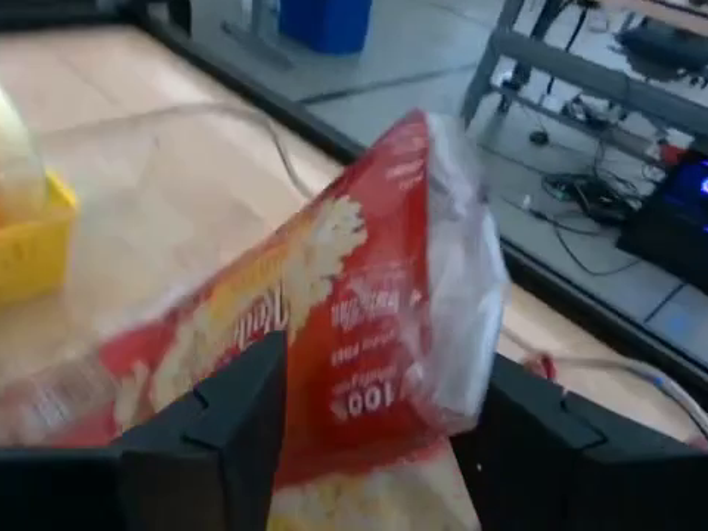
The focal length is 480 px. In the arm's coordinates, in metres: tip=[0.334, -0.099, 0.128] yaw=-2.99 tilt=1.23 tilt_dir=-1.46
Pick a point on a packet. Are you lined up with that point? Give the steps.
Packet: at (375, 278)
Going straight down, the gripper lands at: (359, 348)
Error right in the picture ≈ -0.001 m
Error up in the picture ≈ -0.002 m
Picture right, in the arm's axes = (cos(yaw), sin(yaw)) = (cos(-2.99), sin(-2.99)) = (-0.989, -0.151)
Picture up, in the arm's axes = (-sin(yaw), cos(yaw)) = (0.151, -0.989)
Move = error right × picture right + error up × picture up = -0.001 × (-0.989, -0.151) + (-0.002) × (0.151, -0.989) = (0.001, 0.002) m
Target = tip + move = (0.334, -0.099) + (0.001, 0.002) = (0.335, -0.097) m
Length of the move = √(0.001² + 0.002²) = 0.002 m
Lined up (within 0.02 m)? 0.002 < 0.02, so yes
